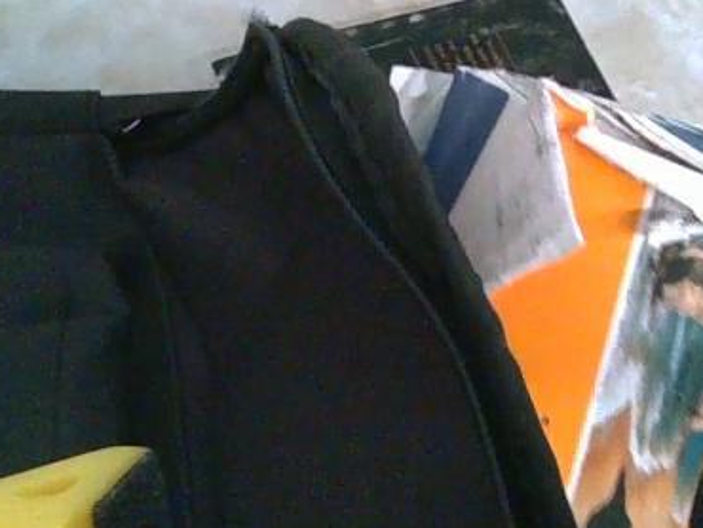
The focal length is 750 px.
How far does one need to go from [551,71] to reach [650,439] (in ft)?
0.991

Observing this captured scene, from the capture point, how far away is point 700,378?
14.5 cm

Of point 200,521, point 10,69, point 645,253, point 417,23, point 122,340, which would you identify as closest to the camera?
point 645,253

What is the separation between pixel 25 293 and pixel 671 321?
0.692ft

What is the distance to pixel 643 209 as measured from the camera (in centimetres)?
14.5

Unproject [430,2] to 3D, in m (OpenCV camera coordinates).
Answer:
(0.047, -0.154, 0.430)

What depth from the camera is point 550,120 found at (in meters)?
0.147

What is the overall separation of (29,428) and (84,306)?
1.67 inches

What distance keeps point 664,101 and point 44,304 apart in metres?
0.360

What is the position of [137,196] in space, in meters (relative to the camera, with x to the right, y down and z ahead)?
(-0.075, -0.024, 0.272)

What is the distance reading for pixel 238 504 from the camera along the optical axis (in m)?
0.237

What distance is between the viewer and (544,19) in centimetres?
41.9

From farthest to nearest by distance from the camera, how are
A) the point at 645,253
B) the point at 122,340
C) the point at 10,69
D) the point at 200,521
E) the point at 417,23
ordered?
the point at 417,23 > the point at 10,69 > the point at 122,340 > the point at 200,521 > the point at 645,253

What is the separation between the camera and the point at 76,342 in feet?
0.853

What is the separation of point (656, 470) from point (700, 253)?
0.045 meters

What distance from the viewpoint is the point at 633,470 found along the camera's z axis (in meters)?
0.151

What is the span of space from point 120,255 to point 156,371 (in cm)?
4.6

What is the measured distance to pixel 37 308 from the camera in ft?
0.864

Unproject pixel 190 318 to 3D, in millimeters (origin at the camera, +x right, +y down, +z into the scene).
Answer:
(-53, 18, 258)

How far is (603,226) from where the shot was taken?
146mm

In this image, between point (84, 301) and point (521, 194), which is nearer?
point (521, 194)

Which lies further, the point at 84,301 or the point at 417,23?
the point at 417,23

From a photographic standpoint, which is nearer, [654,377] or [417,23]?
[654,377]
